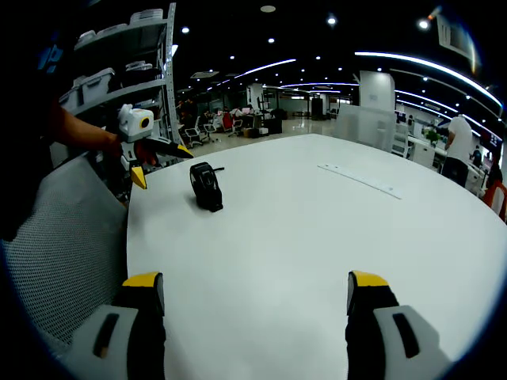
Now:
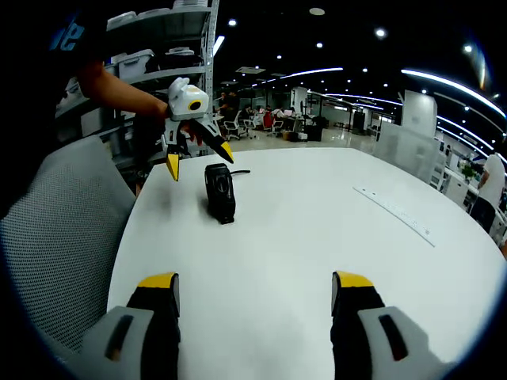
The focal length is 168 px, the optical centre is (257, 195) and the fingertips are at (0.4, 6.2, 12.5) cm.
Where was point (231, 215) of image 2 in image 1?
[220, 203]
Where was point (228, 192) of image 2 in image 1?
[214, 185]
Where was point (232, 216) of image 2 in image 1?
[221, 204]
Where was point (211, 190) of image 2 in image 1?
[198, 186]
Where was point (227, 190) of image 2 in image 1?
[213, 183]
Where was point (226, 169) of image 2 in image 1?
[208, 165]
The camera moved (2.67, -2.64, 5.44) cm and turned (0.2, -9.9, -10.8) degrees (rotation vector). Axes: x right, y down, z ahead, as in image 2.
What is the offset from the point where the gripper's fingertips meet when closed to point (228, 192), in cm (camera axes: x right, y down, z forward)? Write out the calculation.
Same point in image 1: (214, 185)
Lens distortion: small
With the camera's turn undone = (214, 185) rotated by (-0.2, 9.9, 10.8) degrees = (246, 181)
Shift in x = 246 - 228 = 18 px
Pixels from centre = 246 - 257 = -11 px
Depth = (focal length × move right - pixels from centre × move ahead) / shift = (168 × 2.67 - (-11) × 5.44) / 18 = (448.56 - (-59.84)) / 18 = 508.4 / 18 = 28.2 cm
Right of the camera = (x - centre x) × depth / focal length = (228 - 257) × 28.2 / 168 = -4.9 cm
Down from the camera = (y - centre y) × depth / focal length = (192 - 195) × 28.2 / 168 = -0.5 cm
From the fingertips = (right, down, depth) - fingertips = (-4.9, -0.5, 28.2) - (0.4, 6.2, 12.5) = (-5.3, -6.7, 15.7) cm
Between the fingers? no
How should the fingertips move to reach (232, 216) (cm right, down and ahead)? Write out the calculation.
Same point in image 1: (221, 204)
Lens distortion: small
With the camera's turn undone = (221, 204) rotated by (-0.2, 9.9, 10.8) degrees = (249, 200)
Shift in x = 249 - 232 = 17 px
Pixels from centre = 249 - 257 = -8 px
Depth = (focal length × move right - pixels from centre × move ahead) / shift = (168 × 2.67 - (-8) × 5.44) / 17 = (448.56 - (-43.52)) / 17 = 492.08 / 17 = 28.9 cm
Right of the camera = (x - centre x) × depth / focal length = (232 - 257) × 28.9 / 168 = -4.3 cm
Down from the camera = (y - centre y) × depth / focal length = (216 - 195) × 28.9 / 168 = 3.6 cm
From the fingertips = (right, down, depth) - fingertips = (-4.3, 3.6, 28.9) - (0.4, 6.2, 12.5) = (-4.7, -2.6, 16.4) cm
Between the fingers? no
